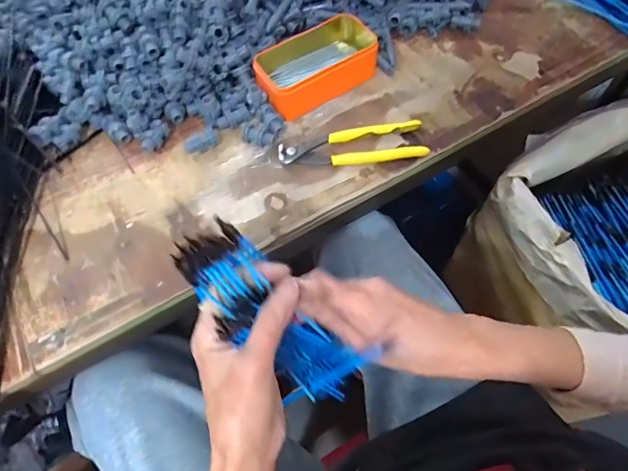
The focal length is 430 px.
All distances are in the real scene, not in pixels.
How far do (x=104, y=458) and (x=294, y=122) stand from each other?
41.8 centimetres

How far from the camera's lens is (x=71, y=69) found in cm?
49.7

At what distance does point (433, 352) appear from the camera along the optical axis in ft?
1.079

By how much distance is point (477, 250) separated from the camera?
652 mm

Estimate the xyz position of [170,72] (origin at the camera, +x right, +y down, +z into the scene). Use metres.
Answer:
(-0.162, -0.185, 0.482)

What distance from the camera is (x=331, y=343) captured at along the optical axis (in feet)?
1.278

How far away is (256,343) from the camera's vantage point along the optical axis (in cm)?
27.6

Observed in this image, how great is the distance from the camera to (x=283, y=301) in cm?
28.8

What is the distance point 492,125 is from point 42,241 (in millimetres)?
520

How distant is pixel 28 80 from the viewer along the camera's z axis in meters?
0.504

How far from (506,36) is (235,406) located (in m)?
0.547

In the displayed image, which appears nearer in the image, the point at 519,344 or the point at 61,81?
the point at 519,344

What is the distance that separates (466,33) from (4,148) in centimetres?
56.2

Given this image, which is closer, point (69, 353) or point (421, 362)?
point (421, 362)

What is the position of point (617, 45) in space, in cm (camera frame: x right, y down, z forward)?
(37.4, -23.5, 52.7)

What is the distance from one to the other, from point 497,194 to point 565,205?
11.4 cm

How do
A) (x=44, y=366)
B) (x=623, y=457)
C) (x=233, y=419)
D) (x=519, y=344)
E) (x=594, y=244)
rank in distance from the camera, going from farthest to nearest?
1. (x=594, y=244)
2. (x=623, y=457)
3. (x=44, y=366)
4. (x=519, y=344)
5. (x=233, y=419)

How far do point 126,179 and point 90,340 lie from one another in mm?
184

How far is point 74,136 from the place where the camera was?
0.511m

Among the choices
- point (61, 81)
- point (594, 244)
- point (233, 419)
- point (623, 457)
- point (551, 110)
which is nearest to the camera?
point (233, 419)

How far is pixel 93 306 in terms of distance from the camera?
42.0 cm

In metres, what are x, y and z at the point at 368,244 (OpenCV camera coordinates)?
(0.064, 0.011, 0.502)

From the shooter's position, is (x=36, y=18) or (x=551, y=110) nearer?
(x=36, y=18)
